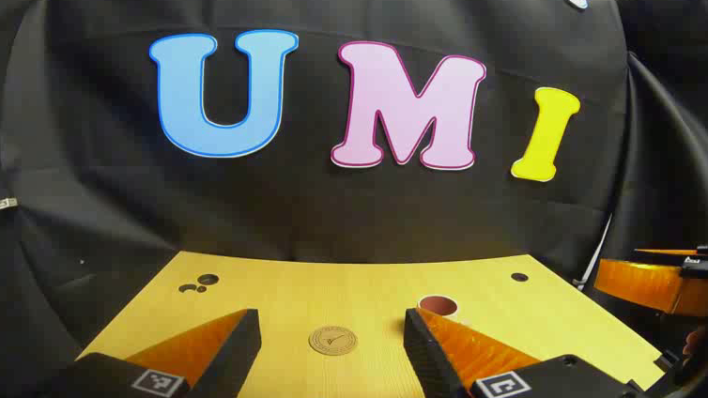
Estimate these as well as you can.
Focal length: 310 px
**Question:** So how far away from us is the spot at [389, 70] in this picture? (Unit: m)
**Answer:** approx. 0.584m

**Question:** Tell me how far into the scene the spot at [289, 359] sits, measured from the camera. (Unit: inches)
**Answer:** approx. 17.5in

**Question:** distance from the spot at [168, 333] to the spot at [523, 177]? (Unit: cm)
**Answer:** approx. 93.1cm

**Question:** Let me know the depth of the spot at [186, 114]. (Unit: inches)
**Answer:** approx. 21.5in

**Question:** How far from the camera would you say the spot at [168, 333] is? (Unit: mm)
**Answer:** approx. 440mm

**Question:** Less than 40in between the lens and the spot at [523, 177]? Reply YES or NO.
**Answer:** YES

